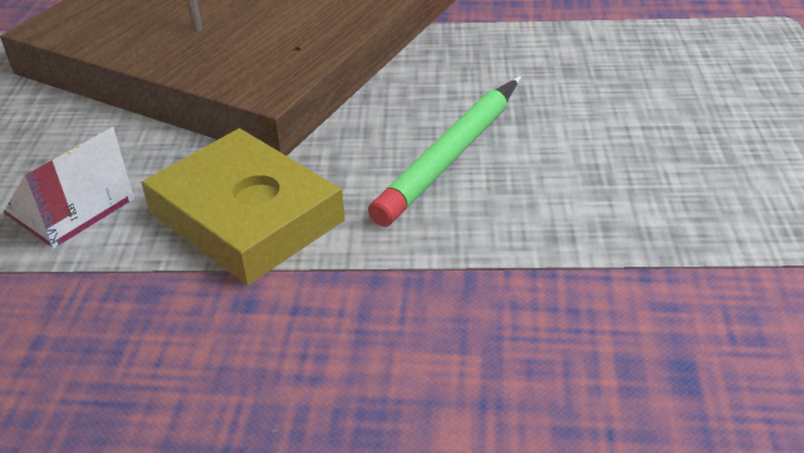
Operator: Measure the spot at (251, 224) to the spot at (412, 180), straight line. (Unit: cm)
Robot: 7.2
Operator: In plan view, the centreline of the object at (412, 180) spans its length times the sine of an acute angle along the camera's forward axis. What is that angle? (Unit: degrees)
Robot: 57
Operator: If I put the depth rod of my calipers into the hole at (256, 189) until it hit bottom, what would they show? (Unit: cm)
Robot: 0.5
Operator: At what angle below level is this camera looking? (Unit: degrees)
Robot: 40
